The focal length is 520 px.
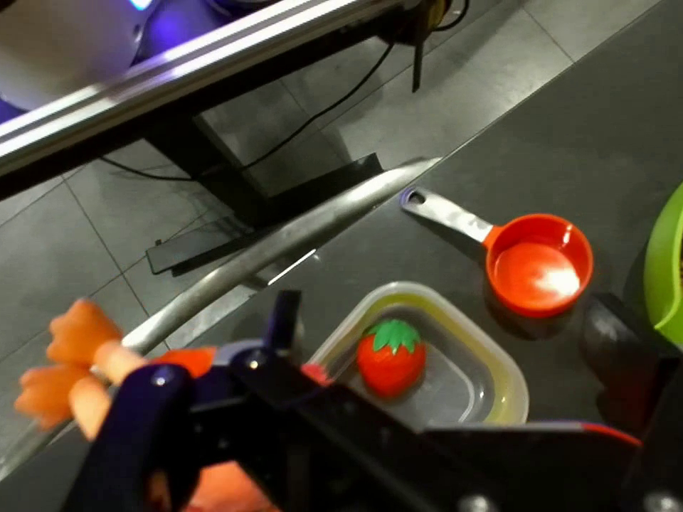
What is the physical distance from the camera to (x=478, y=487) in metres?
0.072

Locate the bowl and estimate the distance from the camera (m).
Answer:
(513, 376), 0.284 m

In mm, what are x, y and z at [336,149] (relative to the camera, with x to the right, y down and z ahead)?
(-14, -278, 1363)

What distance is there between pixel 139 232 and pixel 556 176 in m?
1.176

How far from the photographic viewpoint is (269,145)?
4.531 feet

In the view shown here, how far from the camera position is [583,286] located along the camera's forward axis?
312 mm

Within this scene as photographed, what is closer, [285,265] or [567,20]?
[285,265]

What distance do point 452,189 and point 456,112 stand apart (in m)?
1.057

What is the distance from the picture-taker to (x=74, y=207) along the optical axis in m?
1.367

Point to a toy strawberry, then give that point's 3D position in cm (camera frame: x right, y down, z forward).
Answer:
(390, 360), at (2.9, 6.3, 31.4)

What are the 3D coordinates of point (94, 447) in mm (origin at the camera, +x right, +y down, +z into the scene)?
(-42, 32, 89)

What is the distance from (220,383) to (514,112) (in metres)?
0.335

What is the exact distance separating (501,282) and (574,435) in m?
0.264

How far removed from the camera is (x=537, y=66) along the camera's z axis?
1360 mm

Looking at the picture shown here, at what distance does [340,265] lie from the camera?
0.375m

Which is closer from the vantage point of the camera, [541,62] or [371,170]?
[371,170]

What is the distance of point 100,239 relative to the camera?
1.345 m

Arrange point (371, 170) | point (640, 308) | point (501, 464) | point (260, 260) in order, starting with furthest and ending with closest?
point (371, 170)
point (260, 260)
point (640, 308)
point (501, 464)

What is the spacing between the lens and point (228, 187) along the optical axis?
93.1cm
